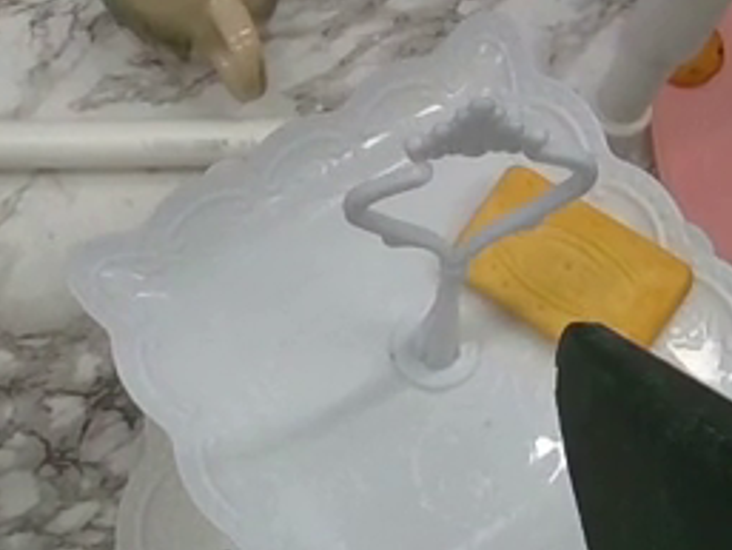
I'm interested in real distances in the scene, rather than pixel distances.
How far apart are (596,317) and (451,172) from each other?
0.184ft

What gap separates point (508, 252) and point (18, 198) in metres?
0.359

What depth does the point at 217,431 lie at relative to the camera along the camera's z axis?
28.5cm

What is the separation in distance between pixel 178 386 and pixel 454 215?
0.286 feet

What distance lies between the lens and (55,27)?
2.021ft

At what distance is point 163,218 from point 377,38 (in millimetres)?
347

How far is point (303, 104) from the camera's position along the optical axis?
0.608 metres

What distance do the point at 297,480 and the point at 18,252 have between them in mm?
336

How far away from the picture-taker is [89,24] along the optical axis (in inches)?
24.33

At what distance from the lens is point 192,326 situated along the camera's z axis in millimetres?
294

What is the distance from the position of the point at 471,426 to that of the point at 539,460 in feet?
0.061

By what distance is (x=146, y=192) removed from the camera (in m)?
0.584

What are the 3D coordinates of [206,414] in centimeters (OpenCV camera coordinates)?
(-4.1, 3.5, 28.6)

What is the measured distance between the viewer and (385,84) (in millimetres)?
317

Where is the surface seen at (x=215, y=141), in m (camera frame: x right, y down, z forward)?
(-0.078, -0.069, 0.569)

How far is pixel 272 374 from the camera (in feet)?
0.958

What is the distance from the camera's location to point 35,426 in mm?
539

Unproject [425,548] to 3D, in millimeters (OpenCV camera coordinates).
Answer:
(14, 66, 276)
